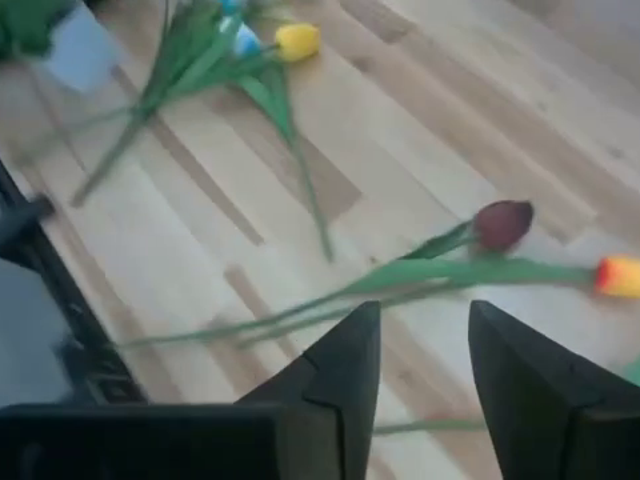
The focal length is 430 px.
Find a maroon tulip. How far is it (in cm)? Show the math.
Position in the image: (506, 218)
Opposite edges: (474, 226), (530, 226)
Apparent span = 530 - 474 = 56 px
Actual span: about 4.1 cm
Depth = focal length * actual span / apparent span = 430 * 4.1 / 56 = 31.5 cm
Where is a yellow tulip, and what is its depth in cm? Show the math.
Position in the image: (298, 35)
Opposite edges: (277, 45), (319, 39)
Apparent span = sqrt((319 - 277)^2 + (45 - 39)^2) = 42 px
Actual span: about 4.3 cm
Depth = focal length * actual span / apparent span = 430 * 4.3 / 42 = 44.0 cm
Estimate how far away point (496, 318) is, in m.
0.091
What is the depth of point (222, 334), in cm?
33.9
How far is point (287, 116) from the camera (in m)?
0.406
